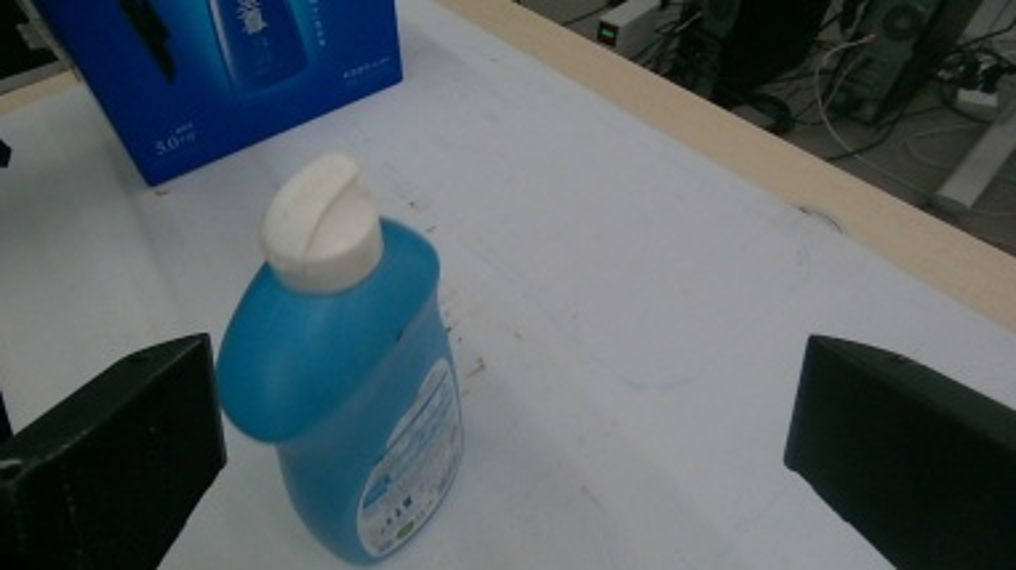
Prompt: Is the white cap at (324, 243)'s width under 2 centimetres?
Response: Nope.

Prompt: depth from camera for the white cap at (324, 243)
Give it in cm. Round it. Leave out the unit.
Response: 17

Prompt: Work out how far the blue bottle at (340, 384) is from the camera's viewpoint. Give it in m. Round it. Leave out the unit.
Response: 0.17

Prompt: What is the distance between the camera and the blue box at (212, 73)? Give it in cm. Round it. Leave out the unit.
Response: 44

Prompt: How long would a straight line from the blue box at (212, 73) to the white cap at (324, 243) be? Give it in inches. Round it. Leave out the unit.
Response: 14

